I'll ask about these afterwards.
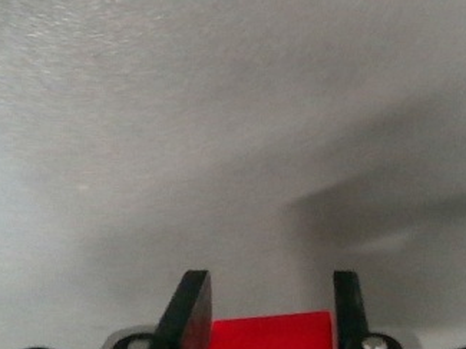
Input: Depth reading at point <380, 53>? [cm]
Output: 15.2
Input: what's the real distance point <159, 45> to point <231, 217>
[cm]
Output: 6.1
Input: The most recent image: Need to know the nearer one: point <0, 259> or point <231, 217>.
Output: point <231, 217>
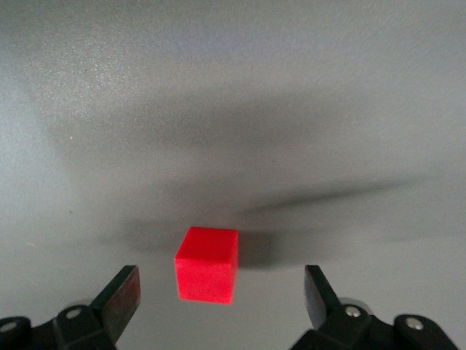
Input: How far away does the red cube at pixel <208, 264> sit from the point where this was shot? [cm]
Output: 17.2
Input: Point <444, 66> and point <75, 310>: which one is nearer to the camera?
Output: point <75, 310>
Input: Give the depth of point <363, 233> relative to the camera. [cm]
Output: 18.8
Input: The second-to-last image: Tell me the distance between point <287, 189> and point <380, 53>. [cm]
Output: 5.3
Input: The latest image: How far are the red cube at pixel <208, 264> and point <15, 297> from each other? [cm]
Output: 21.2
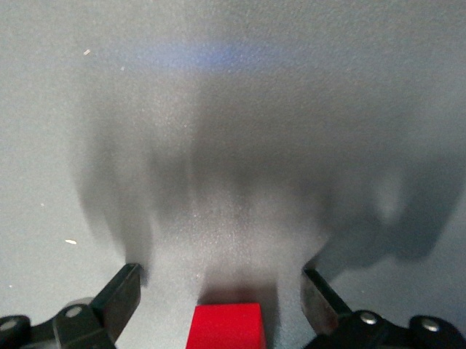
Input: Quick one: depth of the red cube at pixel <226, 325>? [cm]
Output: 13.4
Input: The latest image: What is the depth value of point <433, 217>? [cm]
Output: 11.7
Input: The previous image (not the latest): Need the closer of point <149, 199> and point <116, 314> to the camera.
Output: point <116, 314>
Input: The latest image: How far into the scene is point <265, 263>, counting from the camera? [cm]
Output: 13.4
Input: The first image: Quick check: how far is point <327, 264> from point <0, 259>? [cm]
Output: 11.9
